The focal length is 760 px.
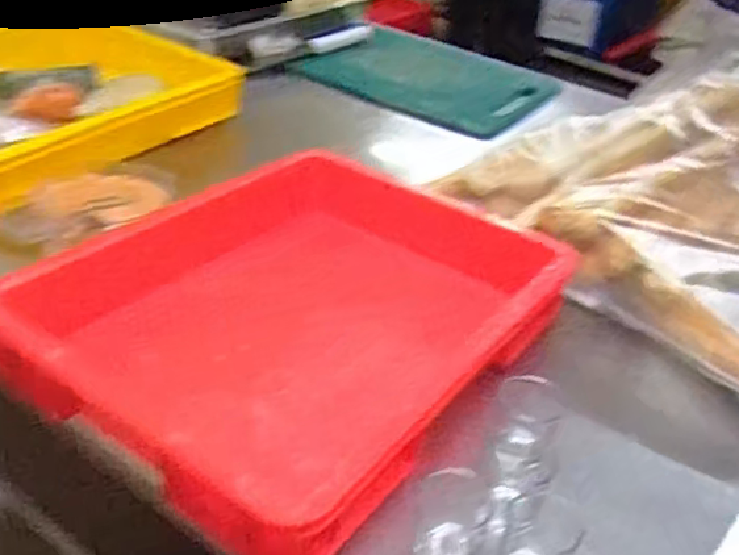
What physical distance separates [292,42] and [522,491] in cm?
105.4

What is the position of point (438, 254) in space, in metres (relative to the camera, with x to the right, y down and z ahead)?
(0.074, -0.025, 0.814)

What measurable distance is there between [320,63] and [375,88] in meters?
0.13

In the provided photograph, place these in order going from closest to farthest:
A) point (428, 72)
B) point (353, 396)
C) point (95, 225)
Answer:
1. point (353, 396)
2. point (95, 225)
3. point (428, 72)

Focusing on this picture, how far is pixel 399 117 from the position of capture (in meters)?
1.29

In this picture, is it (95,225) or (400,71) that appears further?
(400,71)

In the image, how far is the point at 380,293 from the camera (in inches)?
31.19

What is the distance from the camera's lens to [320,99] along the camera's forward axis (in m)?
1.33

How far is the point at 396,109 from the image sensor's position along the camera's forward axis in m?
1.30

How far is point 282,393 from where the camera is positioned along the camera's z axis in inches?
25.57

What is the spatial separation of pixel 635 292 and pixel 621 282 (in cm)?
1.8

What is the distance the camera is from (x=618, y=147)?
91.5 cm

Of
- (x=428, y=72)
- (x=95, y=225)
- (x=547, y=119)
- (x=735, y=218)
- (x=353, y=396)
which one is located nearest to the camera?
(x=353, y=396)

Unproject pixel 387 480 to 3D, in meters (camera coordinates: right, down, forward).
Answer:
(0.013, 0.148, 0.551)

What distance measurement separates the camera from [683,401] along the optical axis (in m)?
0.75

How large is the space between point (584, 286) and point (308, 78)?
75.2cm

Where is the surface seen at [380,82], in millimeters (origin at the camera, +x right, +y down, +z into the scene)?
(20, -353, 1365)

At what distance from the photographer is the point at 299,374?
0.68 metres

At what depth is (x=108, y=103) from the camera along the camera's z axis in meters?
1.04

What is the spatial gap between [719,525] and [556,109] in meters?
0.83

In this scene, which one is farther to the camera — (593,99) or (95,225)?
(593,99)

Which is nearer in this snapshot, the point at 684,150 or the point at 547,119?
the point at 684,150

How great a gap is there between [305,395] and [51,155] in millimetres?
464
